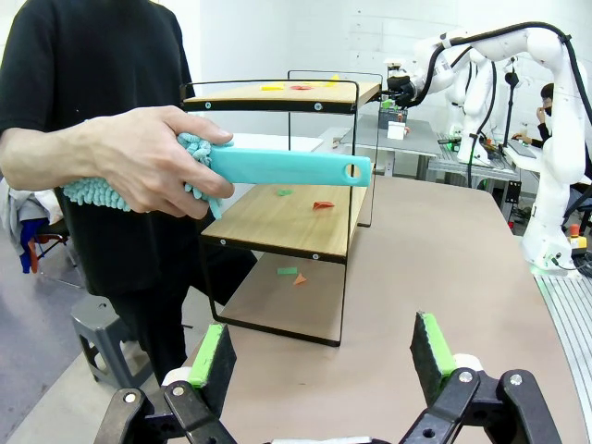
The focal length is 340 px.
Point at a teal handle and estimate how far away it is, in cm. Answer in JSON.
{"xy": [239, 166], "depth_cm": 29.5}
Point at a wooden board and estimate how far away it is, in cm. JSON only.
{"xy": [264, 219], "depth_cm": 48.2}
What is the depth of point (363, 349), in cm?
47.0
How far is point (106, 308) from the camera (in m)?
1.067
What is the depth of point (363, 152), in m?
2.012
